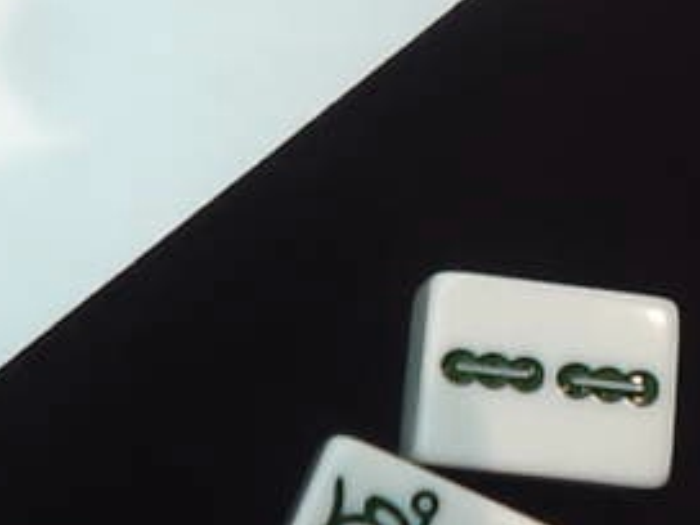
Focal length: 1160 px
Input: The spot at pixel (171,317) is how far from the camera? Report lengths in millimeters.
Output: 213 millimeters
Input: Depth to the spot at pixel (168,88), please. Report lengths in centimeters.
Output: 22.6 centimeters
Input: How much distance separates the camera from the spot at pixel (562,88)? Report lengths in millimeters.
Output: 233 millimeters
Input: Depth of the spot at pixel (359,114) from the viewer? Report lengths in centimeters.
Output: 22.7 centimeters
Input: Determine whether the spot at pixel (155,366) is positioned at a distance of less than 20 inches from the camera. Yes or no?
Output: yes
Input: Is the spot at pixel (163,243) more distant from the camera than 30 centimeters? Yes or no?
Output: no
